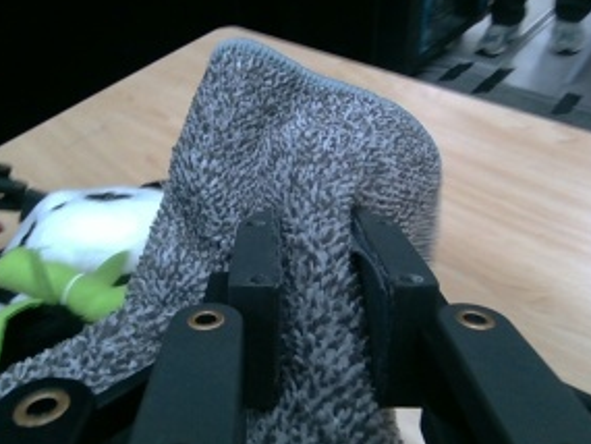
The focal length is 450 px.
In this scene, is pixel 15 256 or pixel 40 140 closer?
pixel 15 256

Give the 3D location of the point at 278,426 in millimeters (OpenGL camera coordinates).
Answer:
(-3, -35, -77)

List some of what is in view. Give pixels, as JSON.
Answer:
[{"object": "grey cloth", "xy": [305, 150]}]

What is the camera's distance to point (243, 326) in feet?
0.222

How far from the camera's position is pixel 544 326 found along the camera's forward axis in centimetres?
27.2

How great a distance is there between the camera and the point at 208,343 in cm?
6.3

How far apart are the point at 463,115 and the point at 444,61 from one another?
4.849ft

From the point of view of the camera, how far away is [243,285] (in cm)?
7.2

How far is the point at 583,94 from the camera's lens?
1506 mm

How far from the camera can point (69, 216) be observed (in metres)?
0.226

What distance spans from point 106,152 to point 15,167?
3.76 inches

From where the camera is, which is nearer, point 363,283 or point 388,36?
point 363,283

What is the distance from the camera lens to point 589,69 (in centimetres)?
159.9

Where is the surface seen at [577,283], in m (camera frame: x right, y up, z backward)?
(0.178, -0.039, -0.291)

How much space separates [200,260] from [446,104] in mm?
399

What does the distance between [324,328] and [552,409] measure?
0.127 feet

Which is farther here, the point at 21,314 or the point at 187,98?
the point at 187,98

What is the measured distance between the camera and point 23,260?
0.194 meters
